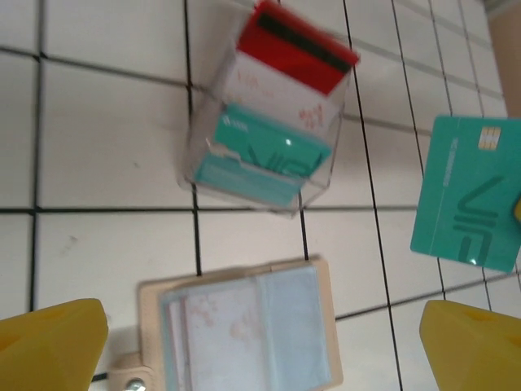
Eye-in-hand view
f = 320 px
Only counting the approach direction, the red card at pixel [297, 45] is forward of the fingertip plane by 18.8cm.
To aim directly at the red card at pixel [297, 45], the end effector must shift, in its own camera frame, up.
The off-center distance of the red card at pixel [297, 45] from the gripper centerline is 2.5cm to the right.
